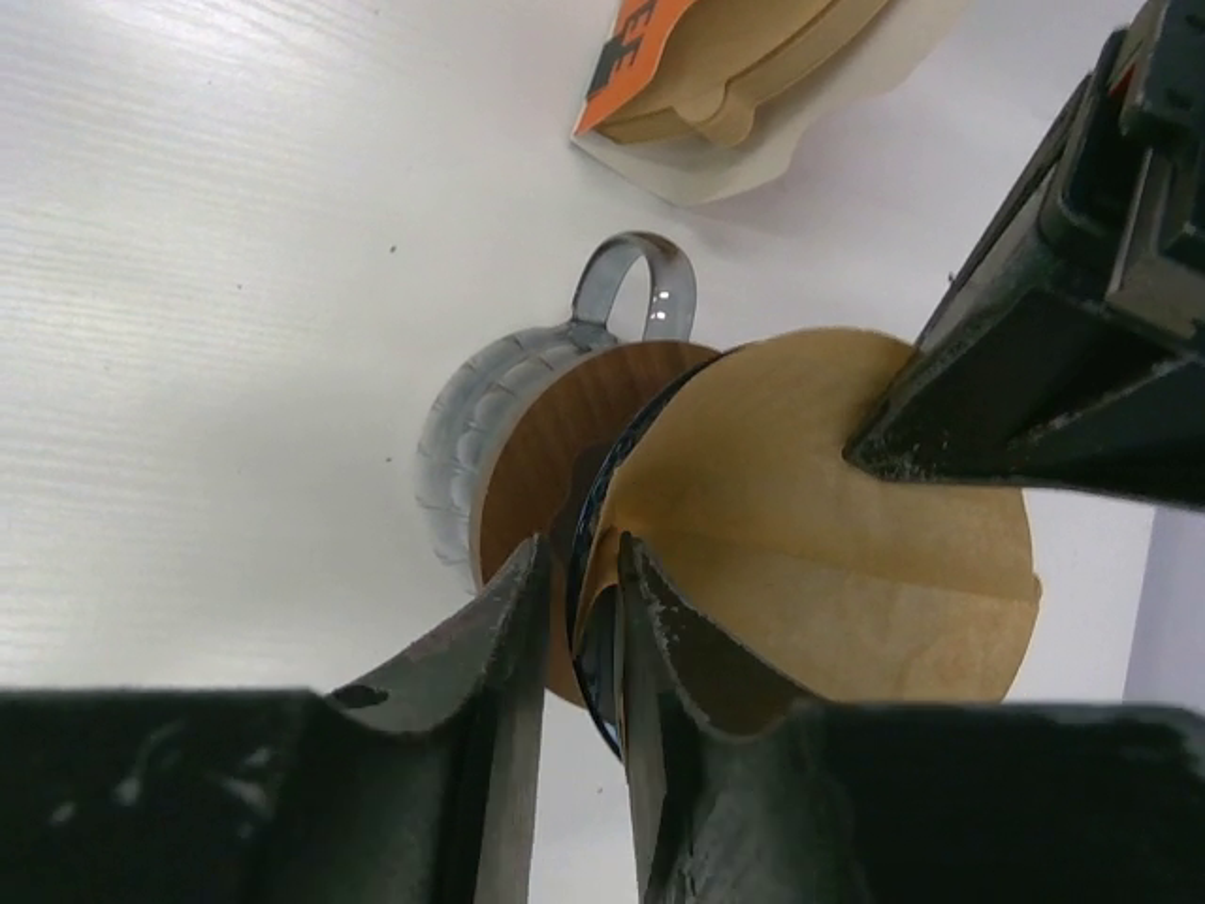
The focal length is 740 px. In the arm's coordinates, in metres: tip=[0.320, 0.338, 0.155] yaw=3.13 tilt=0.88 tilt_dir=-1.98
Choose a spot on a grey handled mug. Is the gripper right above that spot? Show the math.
Grey handled mug: pixel (462, 443)
Going straight down, the gripper lands at: (508, 522)
Error right in the picture: about 0.010 m, ignoring height (the point only appears left of the landing spot because of the viewpoint)
Error up in the picture: about 0.016 m
Picture right, in the arm's axes = (cos(yaw), sin(yaw)) = (cos(3.13), sin(3.13)) = (-1.000, 0.012)
Picture up, in the arm's axes = (-sin(yaw), cos(yaw)) = (-0.012, -1.000)
Move = error right * picture right + error up * picture up = 0.010 * (-1.000, 0.012) + 0.016 * (-0.012, -1.000) = (-0.010, -0.016) m
New position = tip + move = (0.320, 0.338) + (-0.010, -0.016) = (0.310, 0.322) m
Distance to move = sqrt((-0.010)^2 + (-0.016)^2) = 0.019 m
Lined up (within 0.02 m)? 0.019 < 0.02, so yes
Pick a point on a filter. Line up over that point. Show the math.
Filter: pixel (831, 526)
Going straight down, the gripper lands at: (508, 522)
Error right in the picture: about 0.060 m
Error up in the picture: about 0.004 m
Picture right, in the arm's axes = (cos(yaw), sin(yaw)) = (cos(3.13), sin(3.13)) = (-1.000, 0.012)
Picture up, in the arm's axes = (-sin(yaw), cos(yaw)) = (-0.012, -1.000)
Move = error right * picture right + error up * picture up = 0.060 * (-1.000, 0.012) + 0.004 * (-0.012, -1.000) = (-0.060, -0.003) m
New position = tip + move = (0.320, 0.338) + (-0.060, -0.003) = (0.260, 0.335) m
Distance to move = sqrt((-0.060)^2 + (-0.003)^2) = 0.060 m
Lined up before the move (within 0.02 m)? 0.060 >= 0.02, so no
